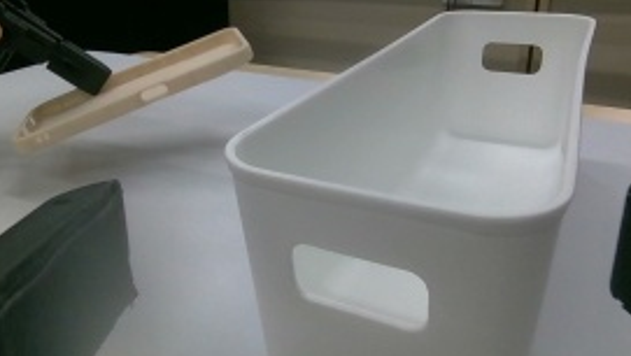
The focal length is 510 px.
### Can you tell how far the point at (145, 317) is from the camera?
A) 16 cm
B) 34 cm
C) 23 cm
C

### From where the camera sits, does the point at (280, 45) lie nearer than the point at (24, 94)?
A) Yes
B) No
B

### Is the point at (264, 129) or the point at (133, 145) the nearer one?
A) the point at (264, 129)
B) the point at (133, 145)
A

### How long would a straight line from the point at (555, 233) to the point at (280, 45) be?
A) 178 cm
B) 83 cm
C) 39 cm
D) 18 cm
A

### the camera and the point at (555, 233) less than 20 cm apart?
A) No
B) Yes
B

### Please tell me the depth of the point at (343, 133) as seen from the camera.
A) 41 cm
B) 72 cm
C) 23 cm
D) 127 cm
C

